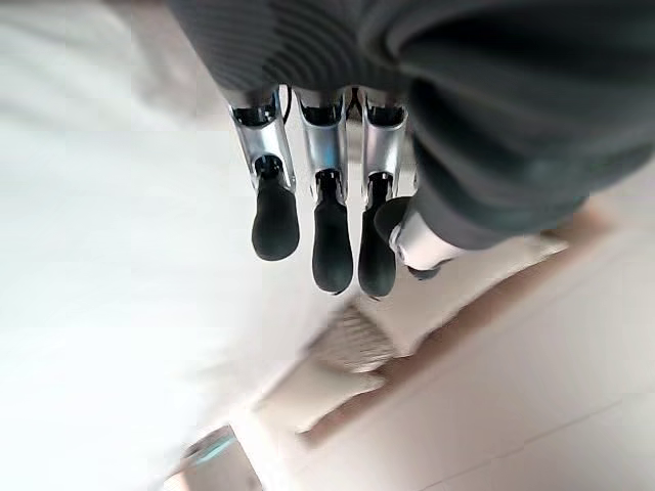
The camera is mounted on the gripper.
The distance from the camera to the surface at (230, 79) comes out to 119 mm.
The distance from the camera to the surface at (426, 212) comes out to 119 mm.
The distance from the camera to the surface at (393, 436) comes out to 1322 mm.
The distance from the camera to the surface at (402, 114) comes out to 140 mm.
